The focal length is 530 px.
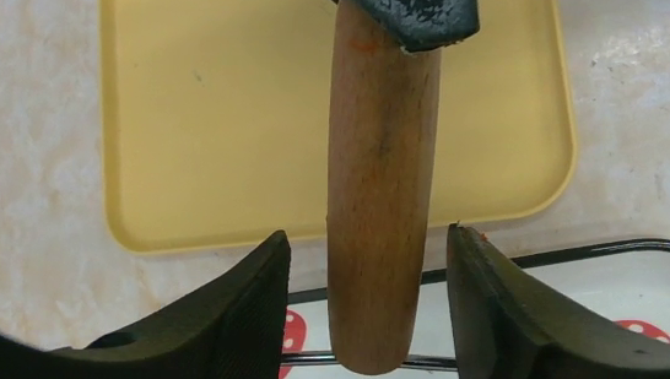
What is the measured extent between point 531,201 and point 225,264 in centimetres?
19.5

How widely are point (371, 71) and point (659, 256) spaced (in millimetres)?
210

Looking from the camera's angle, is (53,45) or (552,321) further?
(53,45)

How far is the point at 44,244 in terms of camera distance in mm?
420

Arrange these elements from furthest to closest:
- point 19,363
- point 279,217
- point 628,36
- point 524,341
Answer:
point 279,217, point 628,36, point 524,341, point 19,363

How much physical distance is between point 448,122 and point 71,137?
0.29m

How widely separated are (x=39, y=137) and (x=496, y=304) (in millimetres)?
430

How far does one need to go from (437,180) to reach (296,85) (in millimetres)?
109

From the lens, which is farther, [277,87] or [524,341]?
[277,87]

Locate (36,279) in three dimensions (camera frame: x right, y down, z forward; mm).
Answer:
(-227, 68, 422)

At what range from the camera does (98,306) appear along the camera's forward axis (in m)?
0.39

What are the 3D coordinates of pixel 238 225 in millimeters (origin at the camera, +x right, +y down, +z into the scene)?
(-61, 22, 344)

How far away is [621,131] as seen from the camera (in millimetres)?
254

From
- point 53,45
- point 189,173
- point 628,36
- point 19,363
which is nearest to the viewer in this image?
point 19,363

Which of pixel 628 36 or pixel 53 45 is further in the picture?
pixel 53 45

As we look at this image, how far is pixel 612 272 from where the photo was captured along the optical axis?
0.820 feet

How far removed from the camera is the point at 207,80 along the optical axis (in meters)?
0.36

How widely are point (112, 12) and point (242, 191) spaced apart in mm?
177

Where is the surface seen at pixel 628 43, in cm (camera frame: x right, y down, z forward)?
(14.9, -7.4, 25.5)

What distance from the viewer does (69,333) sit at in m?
0.40

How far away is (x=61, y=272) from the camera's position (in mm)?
411

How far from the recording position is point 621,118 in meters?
0.26

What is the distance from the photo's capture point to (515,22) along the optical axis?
27.7cm
